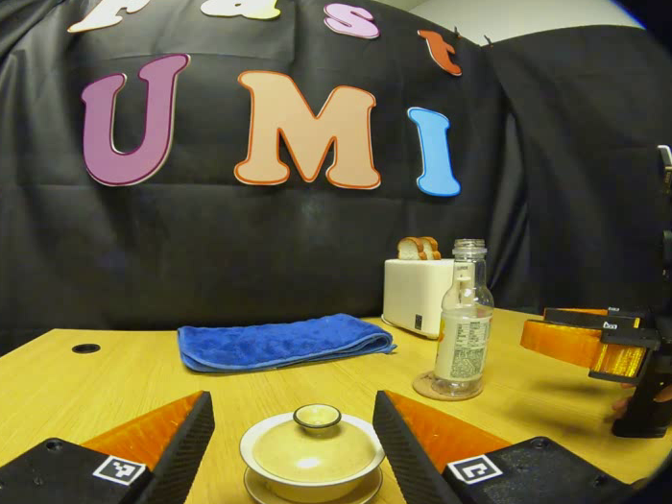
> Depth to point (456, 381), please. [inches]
11.4 in.
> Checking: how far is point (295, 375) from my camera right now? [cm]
37.1 cm.
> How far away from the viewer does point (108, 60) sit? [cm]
43.5 cm.
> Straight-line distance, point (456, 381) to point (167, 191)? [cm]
60.0 cm.
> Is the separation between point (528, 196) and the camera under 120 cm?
Yes.
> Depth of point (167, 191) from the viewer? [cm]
53.0 cm.
